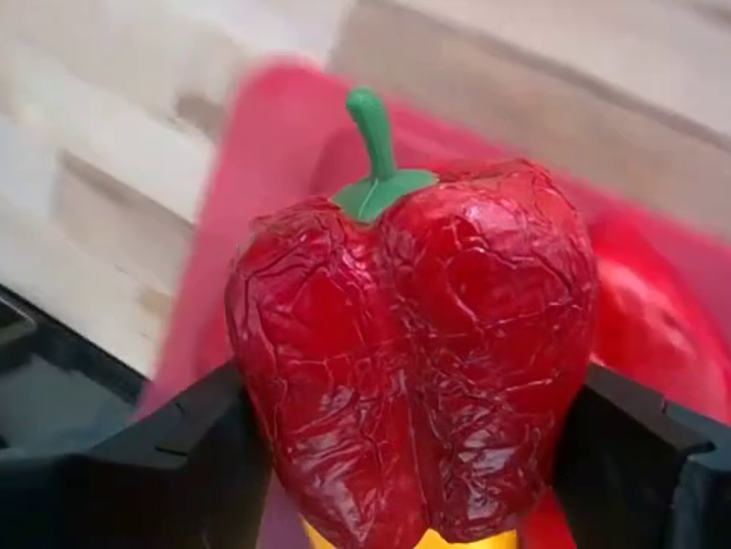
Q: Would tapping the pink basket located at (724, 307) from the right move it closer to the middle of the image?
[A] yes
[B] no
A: [A]
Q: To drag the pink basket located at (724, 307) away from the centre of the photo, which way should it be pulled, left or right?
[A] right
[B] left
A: [A]
